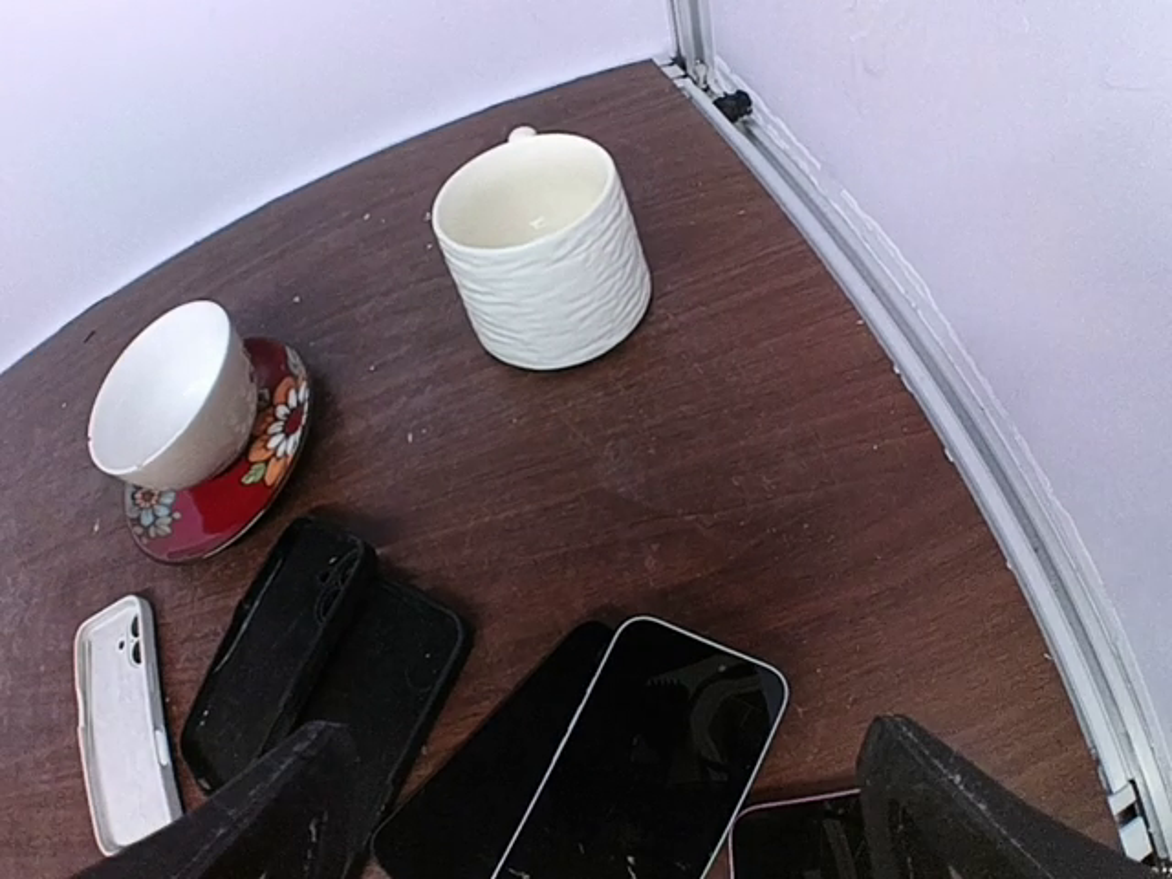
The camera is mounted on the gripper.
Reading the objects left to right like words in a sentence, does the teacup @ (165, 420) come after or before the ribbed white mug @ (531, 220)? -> Before
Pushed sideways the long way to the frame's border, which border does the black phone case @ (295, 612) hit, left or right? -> Right
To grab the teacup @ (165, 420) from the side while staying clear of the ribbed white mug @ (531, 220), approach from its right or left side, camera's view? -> Left
